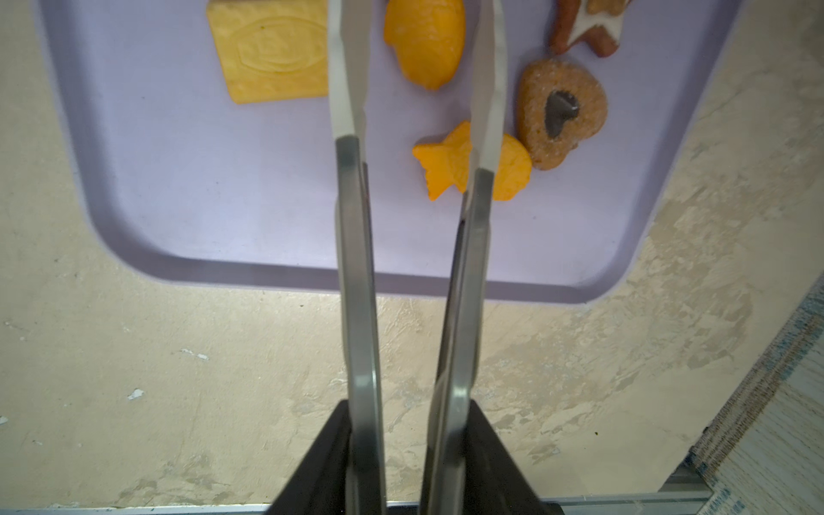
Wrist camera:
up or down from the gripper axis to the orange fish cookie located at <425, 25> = up
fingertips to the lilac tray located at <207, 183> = 0.148 meters
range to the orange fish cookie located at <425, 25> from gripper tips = 0.149 meters
